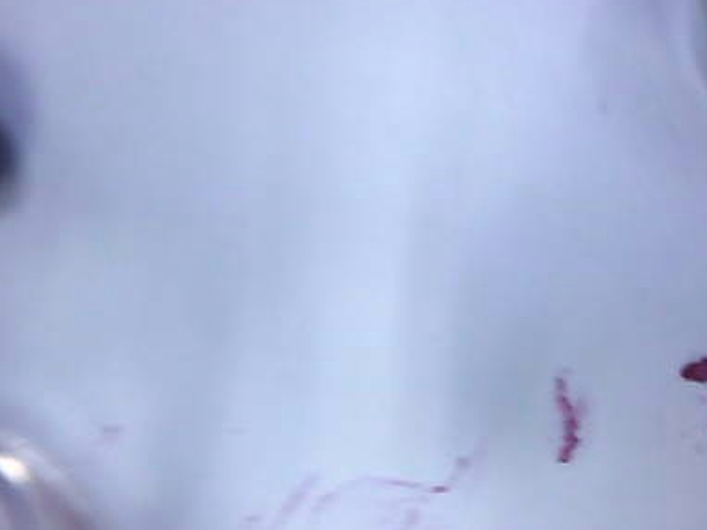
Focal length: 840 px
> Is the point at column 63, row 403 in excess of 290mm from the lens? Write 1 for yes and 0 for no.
0
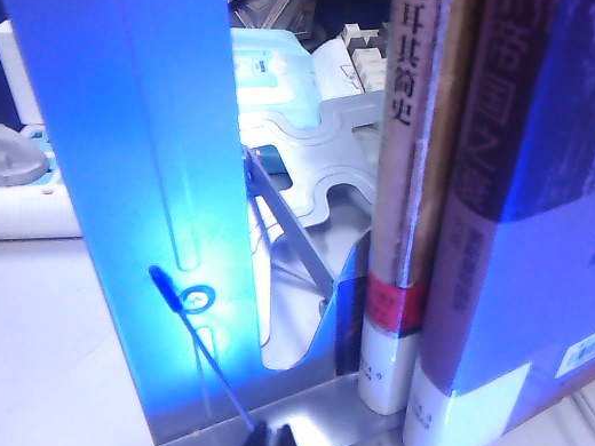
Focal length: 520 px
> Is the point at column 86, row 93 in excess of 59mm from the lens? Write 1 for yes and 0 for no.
1
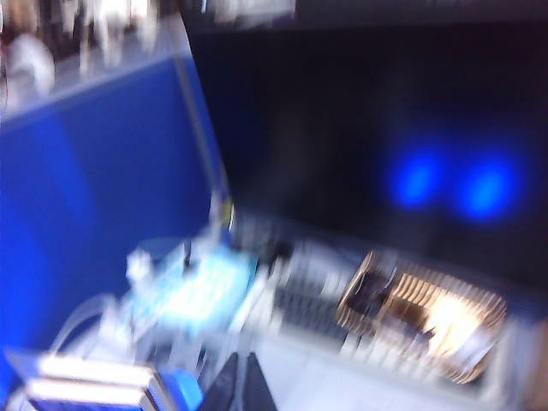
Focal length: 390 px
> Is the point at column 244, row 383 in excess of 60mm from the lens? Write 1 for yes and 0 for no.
1
